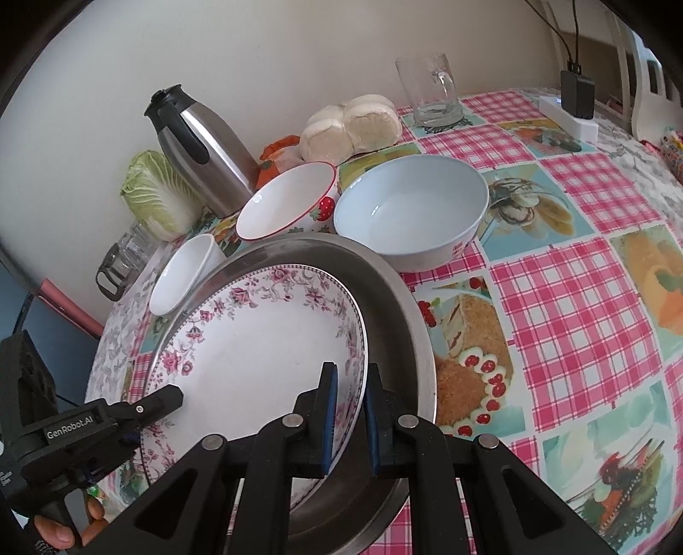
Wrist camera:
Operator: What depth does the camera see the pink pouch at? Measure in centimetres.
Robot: not visible
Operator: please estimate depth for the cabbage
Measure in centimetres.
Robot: 38 cm
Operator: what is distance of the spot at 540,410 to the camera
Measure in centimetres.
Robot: 11 cm
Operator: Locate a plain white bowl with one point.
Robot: 184,278
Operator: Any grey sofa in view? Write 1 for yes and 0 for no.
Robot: 0
